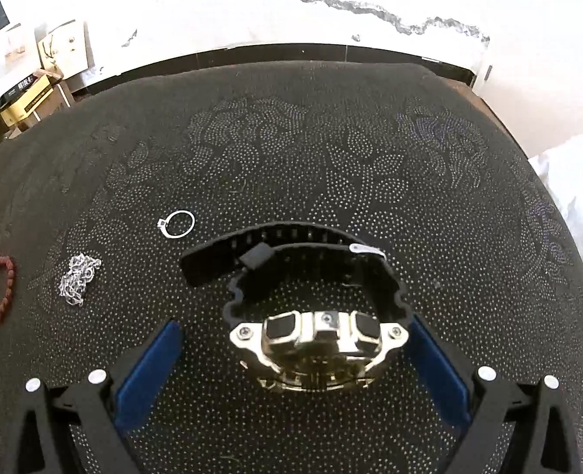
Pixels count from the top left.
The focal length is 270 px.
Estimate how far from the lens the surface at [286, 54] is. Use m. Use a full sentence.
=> The distance between the lens and the surface at [286, 54] is 1.163 meters.
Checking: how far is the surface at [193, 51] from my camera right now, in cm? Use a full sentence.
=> The distance from the camera to the surface at [193, 51] is 110.1 centimeters.
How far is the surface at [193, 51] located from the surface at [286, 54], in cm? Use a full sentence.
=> The surface at [193, 51] and the surface at [286, 54] sit about 49.4 centimeters from each other.
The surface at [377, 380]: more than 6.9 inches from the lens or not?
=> Nope.
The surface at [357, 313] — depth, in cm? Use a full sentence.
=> In camera coordinates, the surface at [357, 313] has a depth of 6.9 centimeters.
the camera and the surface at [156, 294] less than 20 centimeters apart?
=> Yep.
